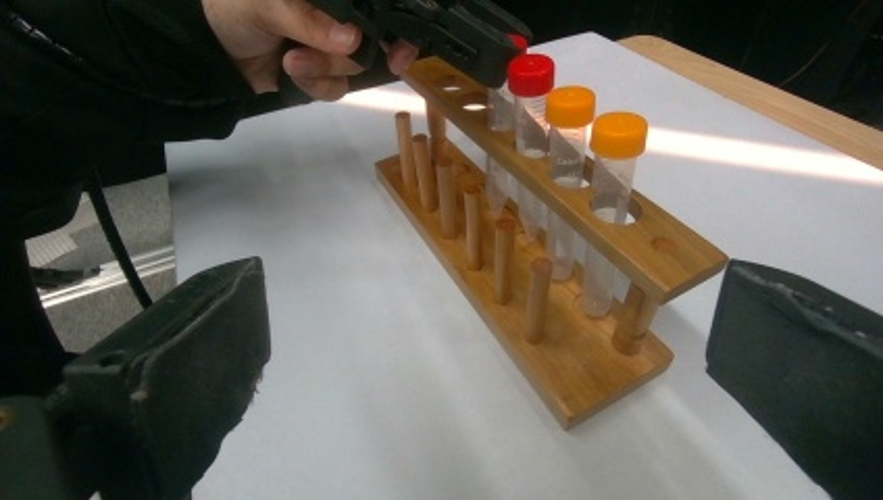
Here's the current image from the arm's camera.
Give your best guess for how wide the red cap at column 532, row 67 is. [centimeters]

1.9 cm.

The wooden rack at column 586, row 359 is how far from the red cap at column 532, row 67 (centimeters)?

14.2 cm.

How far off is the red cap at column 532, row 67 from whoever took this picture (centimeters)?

19.9 cm.

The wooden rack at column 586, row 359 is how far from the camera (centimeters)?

22.8 cm.

